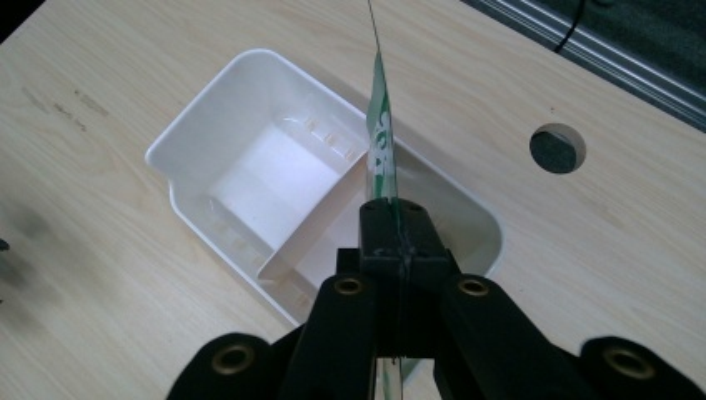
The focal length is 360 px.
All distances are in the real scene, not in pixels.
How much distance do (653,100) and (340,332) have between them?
1270 millimetres

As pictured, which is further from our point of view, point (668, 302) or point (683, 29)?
point (683, 29)

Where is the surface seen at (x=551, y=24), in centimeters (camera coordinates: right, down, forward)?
(58.6, -51.6, 105.5)

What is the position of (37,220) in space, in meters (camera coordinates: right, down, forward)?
(-0.309, 0.021, 0.352)

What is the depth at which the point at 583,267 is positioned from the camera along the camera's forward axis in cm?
30.1

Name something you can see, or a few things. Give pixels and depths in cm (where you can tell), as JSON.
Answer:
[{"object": "tray", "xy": [200, 125], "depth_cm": 27.8}, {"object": "packet", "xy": [380, 140]}]

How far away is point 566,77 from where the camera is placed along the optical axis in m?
0.339

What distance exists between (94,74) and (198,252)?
0.763 ft

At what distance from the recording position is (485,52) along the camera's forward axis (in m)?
0.351

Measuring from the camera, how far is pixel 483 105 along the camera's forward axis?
13.36 inches

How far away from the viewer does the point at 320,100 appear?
28.0 centimetres

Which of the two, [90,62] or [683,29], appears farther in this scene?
[683,29]

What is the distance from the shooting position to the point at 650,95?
0.985m

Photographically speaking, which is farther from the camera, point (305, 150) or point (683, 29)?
point (683, 29)

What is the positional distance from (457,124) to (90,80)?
1.253 feet

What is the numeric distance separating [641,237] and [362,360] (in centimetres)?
34.6

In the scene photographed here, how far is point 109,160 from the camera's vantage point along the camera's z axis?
14.12 inches

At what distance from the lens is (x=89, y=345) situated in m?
0.321
